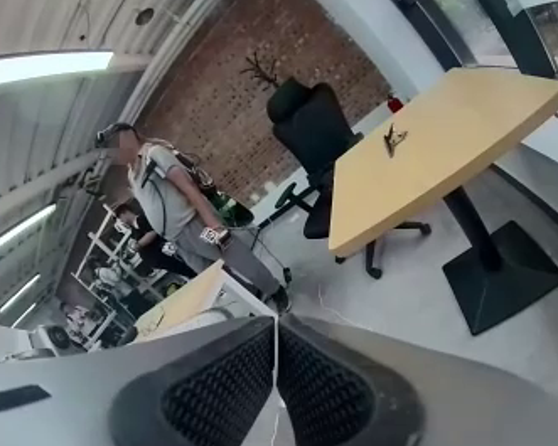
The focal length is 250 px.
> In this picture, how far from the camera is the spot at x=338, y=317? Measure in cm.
Approximately 147.0 cm.
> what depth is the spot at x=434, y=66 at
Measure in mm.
I'd estimate 1476 mm.
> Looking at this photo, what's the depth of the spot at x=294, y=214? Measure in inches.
The depth is 128.1 in.
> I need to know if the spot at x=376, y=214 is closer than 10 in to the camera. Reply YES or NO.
NO.
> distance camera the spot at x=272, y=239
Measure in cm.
The spot at x=272, y=239 sits about 323.0 cm away.
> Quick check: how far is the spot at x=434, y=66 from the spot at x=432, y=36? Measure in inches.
~8.6 in
